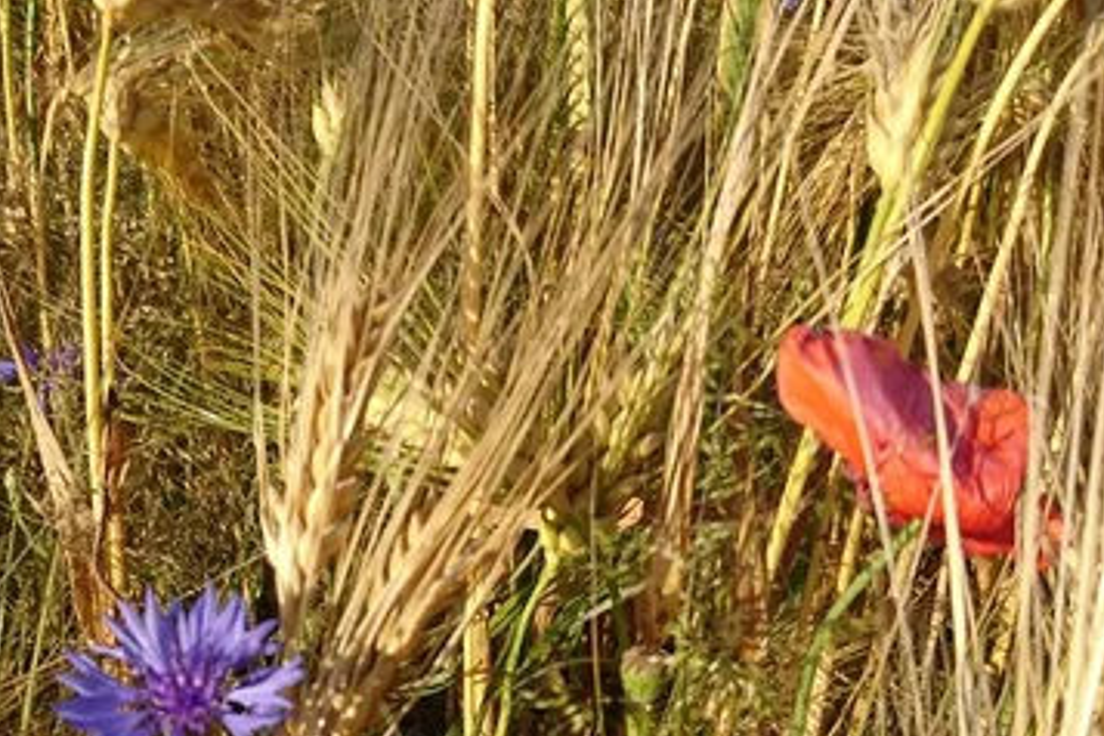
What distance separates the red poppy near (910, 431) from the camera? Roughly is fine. Approximately 49cm.
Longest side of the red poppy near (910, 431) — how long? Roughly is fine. Approximately 6cm.
